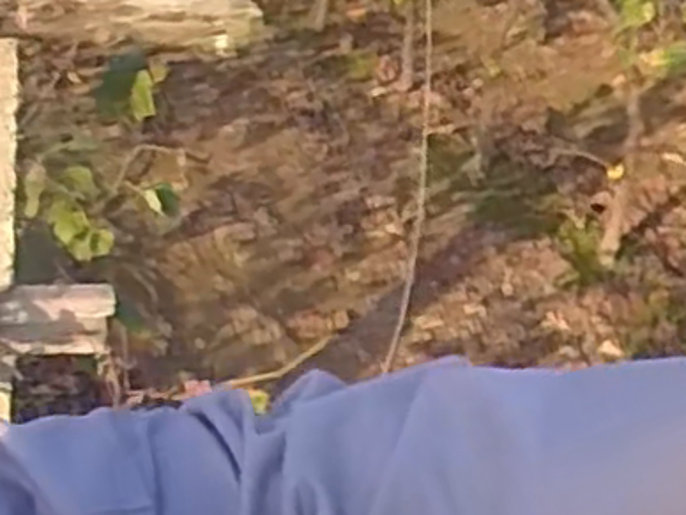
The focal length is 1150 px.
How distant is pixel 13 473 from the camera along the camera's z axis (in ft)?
1.05

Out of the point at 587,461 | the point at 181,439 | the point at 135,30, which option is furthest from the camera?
the point at 135,30

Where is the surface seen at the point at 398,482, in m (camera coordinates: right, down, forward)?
(0.015, 0.060, 0.312)

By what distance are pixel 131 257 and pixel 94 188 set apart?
1.60 m

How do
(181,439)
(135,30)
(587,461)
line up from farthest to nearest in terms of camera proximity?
1. (135,30)
2. (181,439)
3. (587,461)

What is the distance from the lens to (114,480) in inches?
12.61

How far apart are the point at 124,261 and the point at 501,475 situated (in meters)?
2.66

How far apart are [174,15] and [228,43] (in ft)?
0.26

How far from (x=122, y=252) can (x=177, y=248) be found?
14.6cm

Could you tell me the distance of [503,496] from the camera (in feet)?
1.00

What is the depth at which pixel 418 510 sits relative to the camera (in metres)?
0.31

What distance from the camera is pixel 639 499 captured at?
29.3 cm

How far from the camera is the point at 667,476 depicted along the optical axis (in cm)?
29.2

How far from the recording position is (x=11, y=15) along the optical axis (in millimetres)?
1133

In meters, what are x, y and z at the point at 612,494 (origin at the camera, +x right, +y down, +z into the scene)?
(0.067, 0.059, 0.296)

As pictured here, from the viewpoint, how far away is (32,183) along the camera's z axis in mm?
1301

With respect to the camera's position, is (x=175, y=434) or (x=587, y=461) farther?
(x=175, y=434)

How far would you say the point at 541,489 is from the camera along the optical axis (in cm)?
30.2

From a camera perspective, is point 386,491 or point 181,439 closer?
point 386,491

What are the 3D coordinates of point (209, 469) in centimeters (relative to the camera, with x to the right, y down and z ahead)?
(-3.9, 6.2, 33.6)

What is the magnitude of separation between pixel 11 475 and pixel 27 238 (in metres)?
1.26
